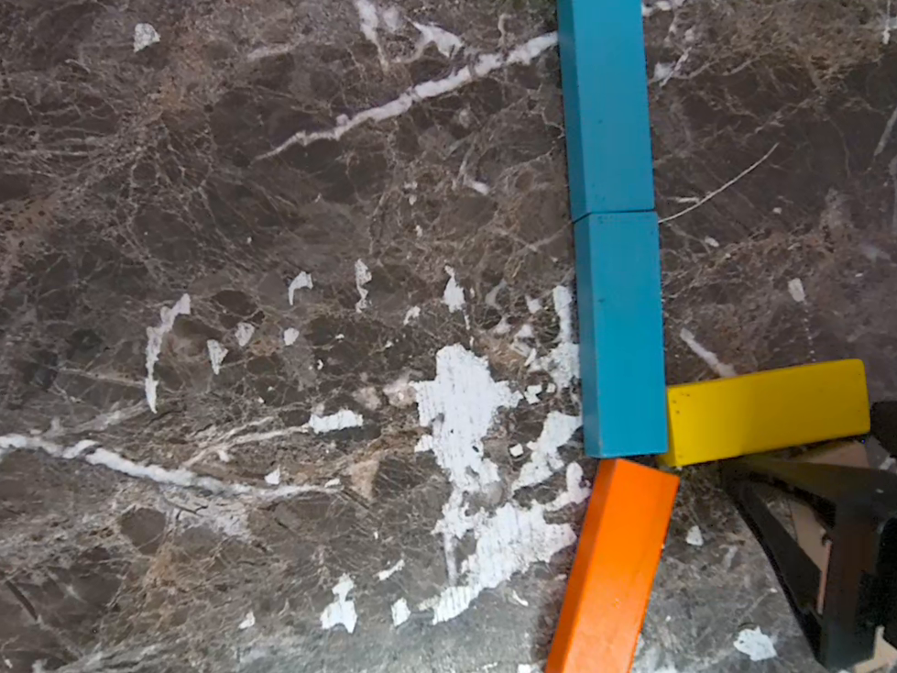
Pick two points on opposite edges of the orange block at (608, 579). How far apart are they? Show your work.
True size ≈ 3.3 cm
Edge pixels: (573, 570), (651, 590)
Size in the image = √((651 - 573)² + (590 - 570)²) = 81 px
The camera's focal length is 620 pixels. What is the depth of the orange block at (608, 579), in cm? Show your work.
Distance = focal length × true size / size in the image = 620 × 3.3 / 81 = 25.3 cm
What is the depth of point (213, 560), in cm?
23.7
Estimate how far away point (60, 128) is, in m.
0.225
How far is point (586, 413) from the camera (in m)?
0.252
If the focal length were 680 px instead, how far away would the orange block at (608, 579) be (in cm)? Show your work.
Distance = focal length × true size / size in the image = 680 × 3.3 / 81 = 27.7 cm
